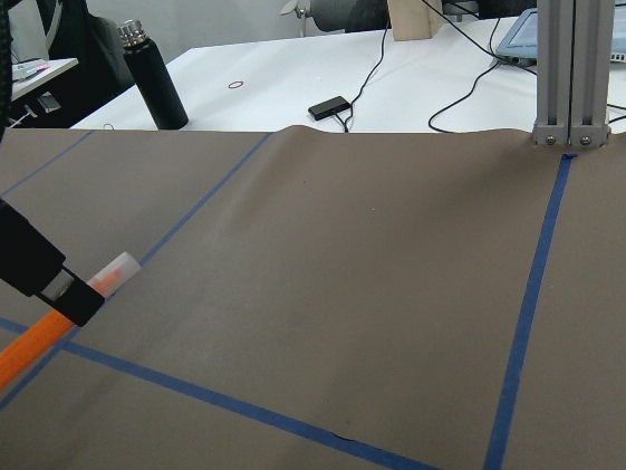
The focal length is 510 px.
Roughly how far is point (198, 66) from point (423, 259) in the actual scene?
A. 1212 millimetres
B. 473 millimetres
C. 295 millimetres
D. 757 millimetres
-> A
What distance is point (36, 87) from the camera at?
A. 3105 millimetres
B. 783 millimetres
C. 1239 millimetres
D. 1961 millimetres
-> D
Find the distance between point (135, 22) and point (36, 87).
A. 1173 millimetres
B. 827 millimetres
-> A
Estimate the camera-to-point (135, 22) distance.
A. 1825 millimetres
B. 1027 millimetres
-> B
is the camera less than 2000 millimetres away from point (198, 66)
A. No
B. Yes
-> B
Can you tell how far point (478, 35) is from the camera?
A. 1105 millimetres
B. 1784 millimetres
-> A
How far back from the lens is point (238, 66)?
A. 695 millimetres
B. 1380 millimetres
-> B
